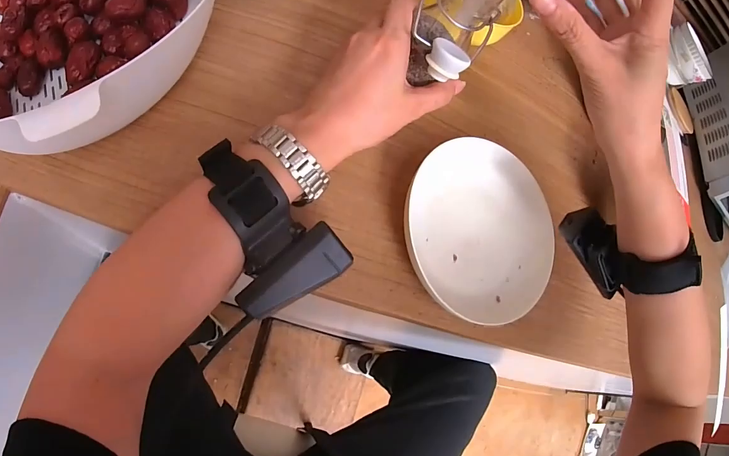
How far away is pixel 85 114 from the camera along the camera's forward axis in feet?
0.47

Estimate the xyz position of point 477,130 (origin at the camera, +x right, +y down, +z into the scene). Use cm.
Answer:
(10.7, -9.0, 34.8)

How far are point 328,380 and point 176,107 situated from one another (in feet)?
2.87

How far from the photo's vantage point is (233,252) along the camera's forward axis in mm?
205

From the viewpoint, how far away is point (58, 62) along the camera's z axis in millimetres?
209

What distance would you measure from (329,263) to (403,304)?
8.4cm

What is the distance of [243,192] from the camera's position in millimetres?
196

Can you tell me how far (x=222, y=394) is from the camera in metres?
0.87

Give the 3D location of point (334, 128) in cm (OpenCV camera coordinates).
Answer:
(-1.6, -5.7, 21.9)

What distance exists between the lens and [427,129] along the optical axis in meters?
0.33

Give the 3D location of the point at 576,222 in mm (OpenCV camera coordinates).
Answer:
(153, -5, 251)

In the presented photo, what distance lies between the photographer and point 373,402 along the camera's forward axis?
102.6cm

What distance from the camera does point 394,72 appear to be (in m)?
0.22

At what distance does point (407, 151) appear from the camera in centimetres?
31.5
